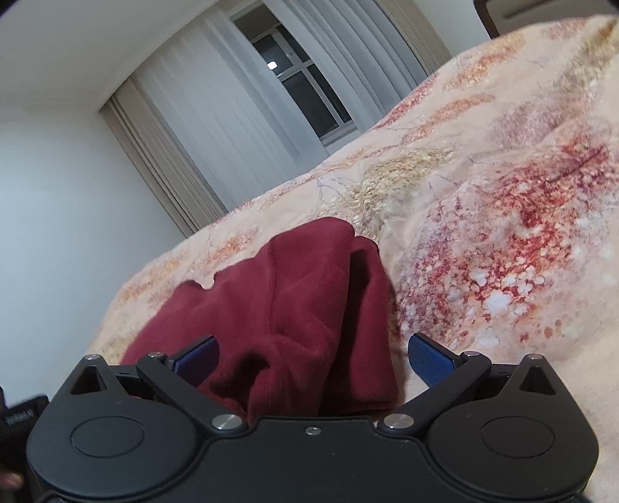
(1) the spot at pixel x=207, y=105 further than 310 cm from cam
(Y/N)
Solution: N
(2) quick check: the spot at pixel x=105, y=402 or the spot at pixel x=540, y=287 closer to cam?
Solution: spot at pixel x=105, y=402
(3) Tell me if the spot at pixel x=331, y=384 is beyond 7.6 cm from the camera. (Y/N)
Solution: Y
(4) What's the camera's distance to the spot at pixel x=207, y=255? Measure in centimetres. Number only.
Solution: 61.7
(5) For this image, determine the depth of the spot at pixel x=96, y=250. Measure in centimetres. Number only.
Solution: 172.1
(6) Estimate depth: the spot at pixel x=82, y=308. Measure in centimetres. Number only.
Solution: 141.6
